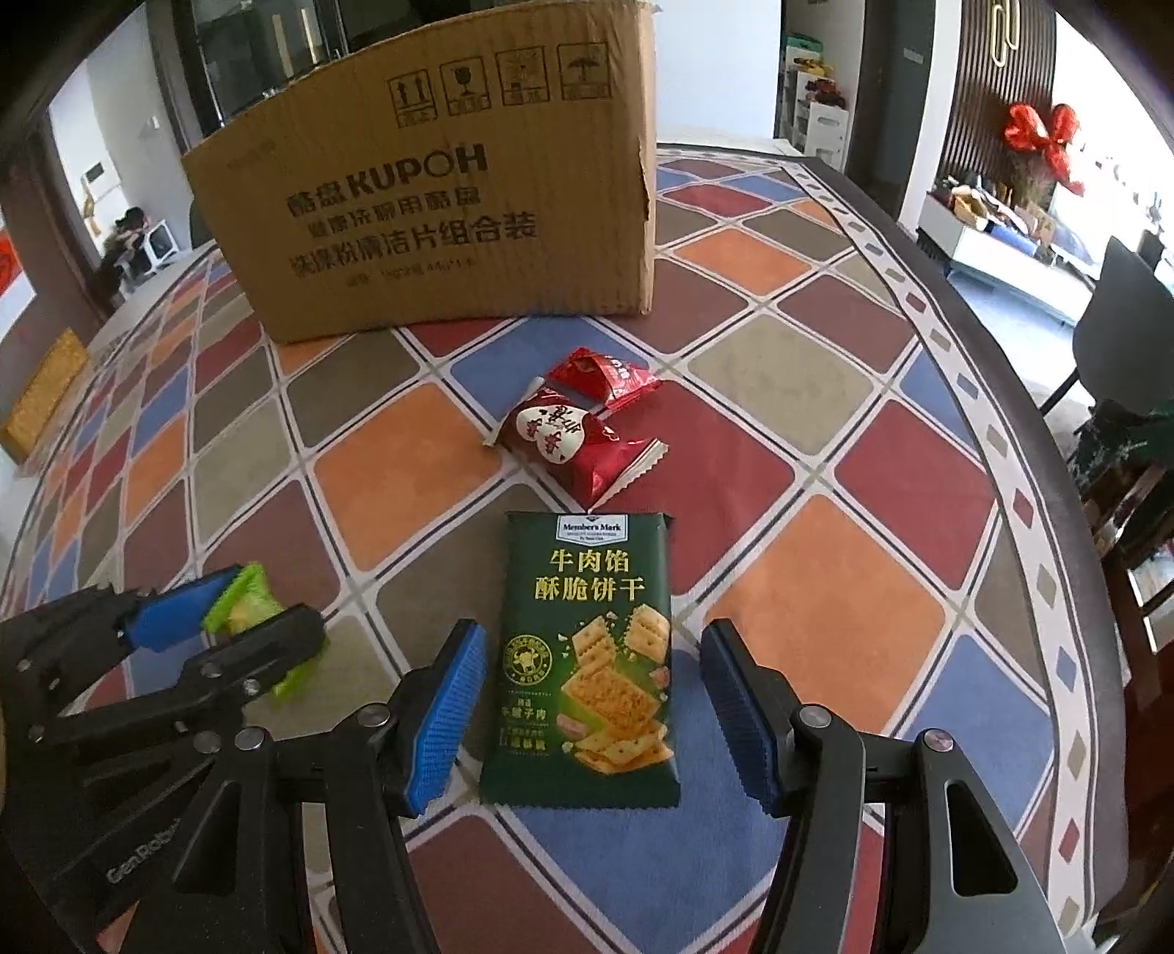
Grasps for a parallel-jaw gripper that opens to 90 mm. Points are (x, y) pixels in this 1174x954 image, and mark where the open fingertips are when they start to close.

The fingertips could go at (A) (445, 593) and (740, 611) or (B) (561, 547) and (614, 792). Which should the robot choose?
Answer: A

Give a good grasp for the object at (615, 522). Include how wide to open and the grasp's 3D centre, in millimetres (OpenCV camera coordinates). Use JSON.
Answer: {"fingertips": [[470, 589], [706, 562]], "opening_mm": 72, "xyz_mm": [-2, 21, 132]}

